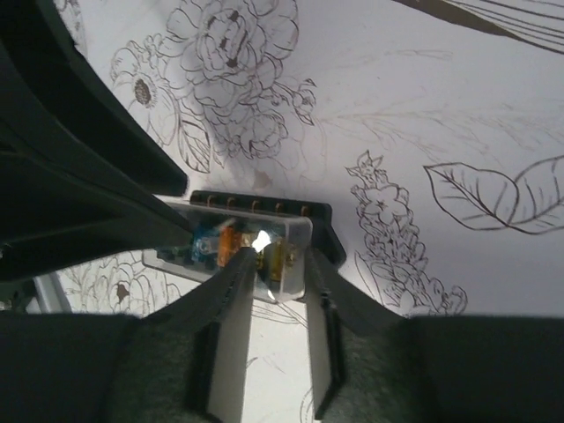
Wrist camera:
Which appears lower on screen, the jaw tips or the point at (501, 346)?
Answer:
the point at (501, 346)
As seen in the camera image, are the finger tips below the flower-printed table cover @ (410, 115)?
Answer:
yes
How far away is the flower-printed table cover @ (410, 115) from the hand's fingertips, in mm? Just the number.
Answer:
91
